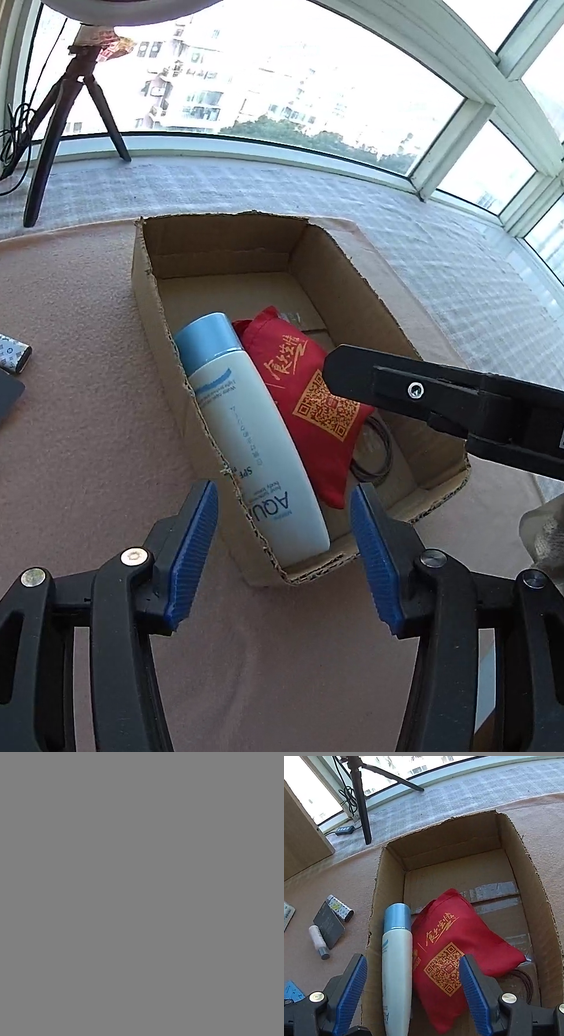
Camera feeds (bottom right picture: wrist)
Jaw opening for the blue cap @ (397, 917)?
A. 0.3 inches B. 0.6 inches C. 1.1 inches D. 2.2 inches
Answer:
C.
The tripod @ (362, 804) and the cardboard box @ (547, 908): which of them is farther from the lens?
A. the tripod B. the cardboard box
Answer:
A.
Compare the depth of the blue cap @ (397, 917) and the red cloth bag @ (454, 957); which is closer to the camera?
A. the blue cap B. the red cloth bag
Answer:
B.
